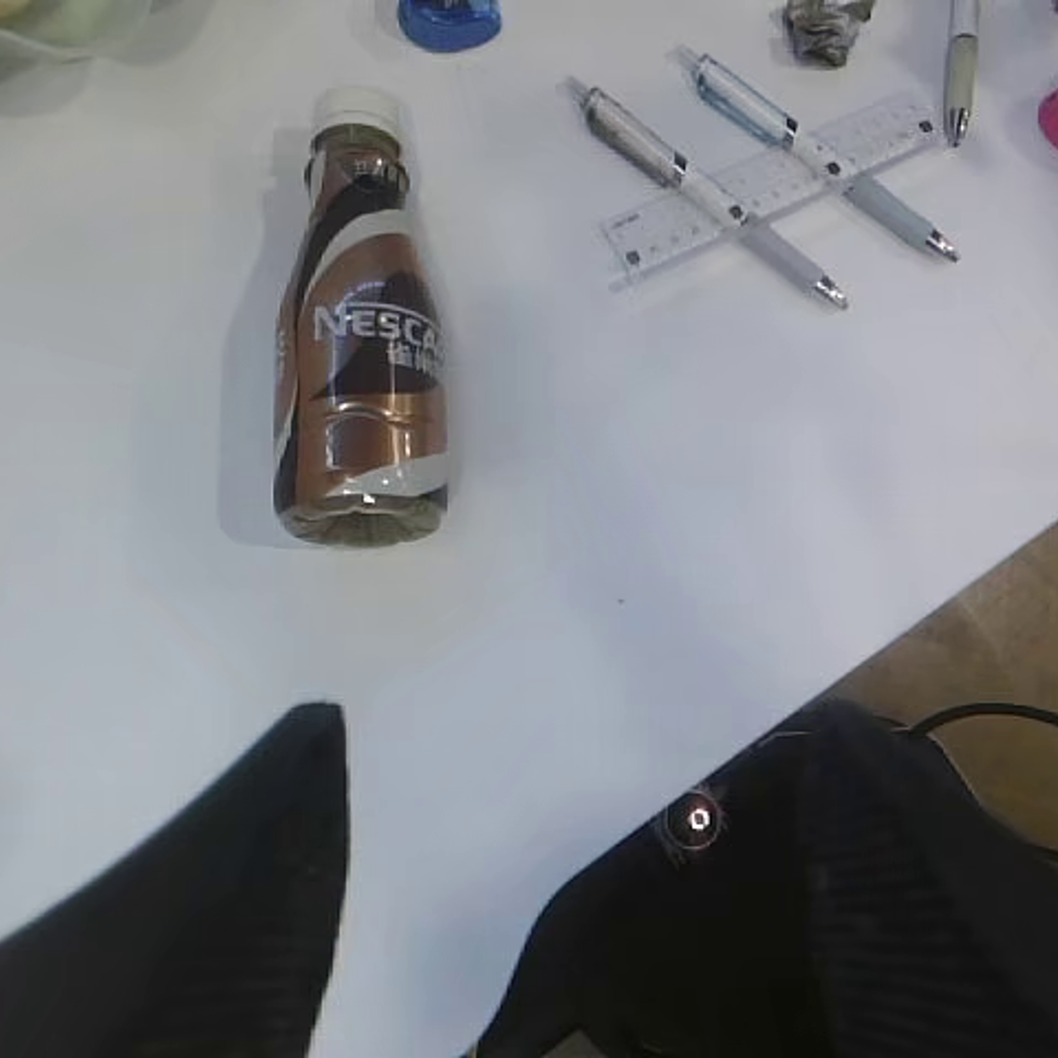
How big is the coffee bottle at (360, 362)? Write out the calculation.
True span ~ 16.6 cm
Opposite edges: (360, 89), (360, 545)
Span in the image = 545 - 89 = 456 px
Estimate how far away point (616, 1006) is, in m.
0.407
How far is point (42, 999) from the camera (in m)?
0.066
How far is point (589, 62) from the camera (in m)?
0.464
